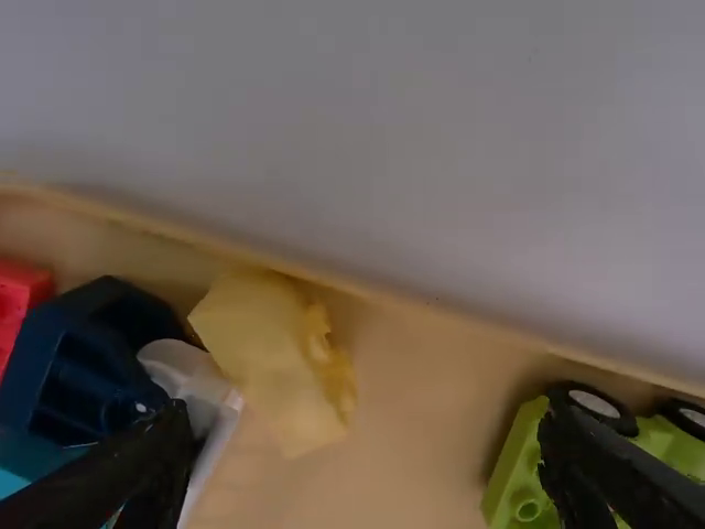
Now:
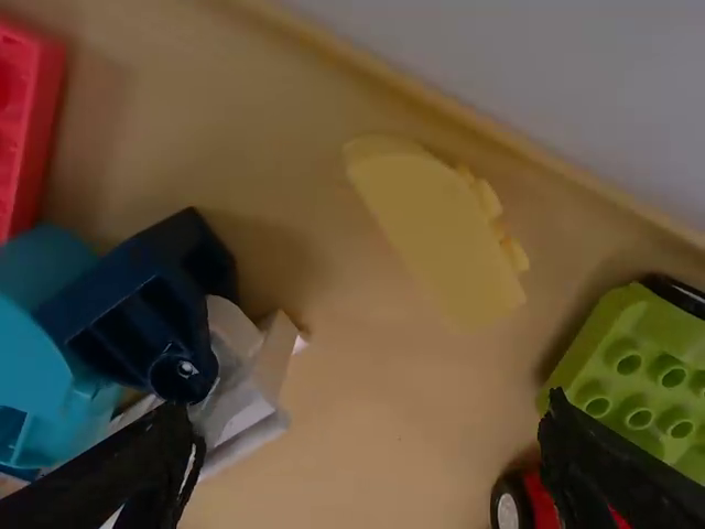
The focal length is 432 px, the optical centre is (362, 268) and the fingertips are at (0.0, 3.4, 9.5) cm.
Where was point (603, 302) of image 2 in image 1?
[520, 413]
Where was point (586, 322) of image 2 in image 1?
[510, 430]
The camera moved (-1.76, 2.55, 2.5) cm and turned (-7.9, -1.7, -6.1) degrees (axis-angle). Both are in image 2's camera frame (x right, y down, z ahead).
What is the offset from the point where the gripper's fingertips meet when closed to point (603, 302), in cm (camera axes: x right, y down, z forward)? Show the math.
Match in image 1: (520, 413)
Lens distortion: small
With the camera's turn undone = (520, 413) rotated by (7.9, 1.7, 6.1) degrees = (516, 366)
Disparity in x = 516 - 603 = -87 px
Pixels from centre = 516 - 362 = 154 px
Depth = (focal length × move right - pixels from centre × move ahead) / disparity = (432 × (-1.76) - 154 × 2.5) / (-87) = (-760.32 - 385) / (-87) = -1145.32 / (-87) = 13.2 cm
Right of the camera = (x - centre x) × depth / focal length = (603 - 362) × 13.2 / 432 = 7.4 cm
Down from the camera = (y - centre y) × depth / focal length = (302 - 268) × 13.2 / 432 = 1.0 cm
From the fingertips = (right, down, depth) - fingertips = (7.4, 1.0, 13.2) - (0.0, 3.4, 9.5) = (7.4, -2.4, 3.7) cm
Would closing now pinch that exact spot? no
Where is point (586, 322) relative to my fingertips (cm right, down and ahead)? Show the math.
Match in image 1: (510, 430)
Lens distortion: small
With the camera's turn undone = (510, 430) rotated by (7.9, 1.7, 6.1) degrees = (503, 381)
Disparity in x = 503 - 586 = -83 px
Pixels from centre = 503 - 362 = 141 px
Depth = (focal length × move right - pixels from centre × move ahead) / disparity = (432 × (-1.76) - 141 × 2.5) / (-83) = (-760.32 - 352.5) / (-83) = -1112.82 / (-83) = 13.4 cm
Right of the camera = (x - centre x) × depth / focal length = (586 - 362) × 13.4 / 432 = 6.9 cm
Down from the camera = (y - centre y) × depth / focal length = (322 - 268) × 13.4 / 432 = 1.7 cm
From the fingertips = (right, down, depth) - fingertips = (6.9, 1.7, 13.4) - (0.0, 3.4, 9.5) = (6.9, -1.7, 3.9) cm
Would closing now pinch that exact spot? no
